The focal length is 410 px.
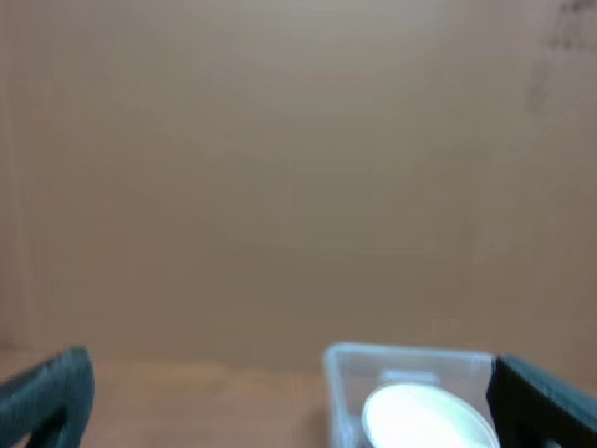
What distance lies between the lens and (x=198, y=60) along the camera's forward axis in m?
0.627

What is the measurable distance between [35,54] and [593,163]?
94.1cm

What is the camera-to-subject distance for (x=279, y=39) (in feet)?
2.046

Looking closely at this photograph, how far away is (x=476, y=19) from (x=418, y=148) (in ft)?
0.702

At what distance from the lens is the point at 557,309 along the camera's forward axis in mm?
791

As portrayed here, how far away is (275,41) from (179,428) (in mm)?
614

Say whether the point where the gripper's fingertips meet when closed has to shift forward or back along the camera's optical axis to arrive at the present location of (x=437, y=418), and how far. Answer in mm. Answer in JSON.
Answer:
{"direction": "forward", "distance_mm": 475}

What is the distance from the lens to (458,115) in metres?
0.671

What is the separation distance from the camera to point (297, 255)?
0.728 meters

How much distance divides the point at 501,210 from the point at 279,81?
451mm

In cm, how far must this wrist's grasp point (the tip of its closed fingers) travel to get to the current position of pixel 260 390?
67.4

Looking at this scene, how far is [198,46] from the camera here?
0.620 m

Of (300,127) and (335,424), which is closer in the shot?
(335,424)

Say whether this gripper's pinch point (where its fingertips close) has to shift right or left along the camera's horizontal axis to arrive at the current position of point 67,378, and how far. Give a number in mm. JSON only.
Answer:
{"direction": "left", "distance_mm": 47}

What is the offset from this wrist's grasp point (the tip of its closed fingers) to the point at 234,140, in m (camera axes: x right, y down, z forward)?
(-0.104, -0.172, 0.568)

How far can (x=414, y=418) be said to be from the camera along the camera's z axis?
0.559 meters

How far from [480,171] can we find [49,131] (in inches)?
28.47

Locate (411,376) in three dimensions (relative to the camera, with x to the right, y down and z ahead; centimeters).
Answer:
(18.1, 24.5, 64.8)

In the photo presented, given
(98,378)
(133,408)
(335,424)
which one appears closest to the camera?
(335,424)

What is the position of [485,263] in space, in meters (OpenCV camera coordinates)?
(0.348, 0.073, 0.753)

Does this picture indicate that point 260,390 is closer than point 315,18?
No

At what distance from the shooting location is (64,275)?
717 mm

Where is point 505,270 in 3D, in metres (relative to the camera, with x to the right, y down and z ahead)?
(0.389, 0.088, 0.760)

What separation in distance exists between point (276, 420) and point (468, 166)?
531 millimetres

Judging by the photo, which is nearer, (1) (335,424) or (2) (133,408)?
(1) (335,424)

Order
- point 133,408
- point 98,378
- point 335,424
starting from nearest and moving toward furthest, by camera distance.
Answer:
point 335,424 → point 133,408 → point 98,378

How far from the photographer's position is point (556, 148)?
696mm
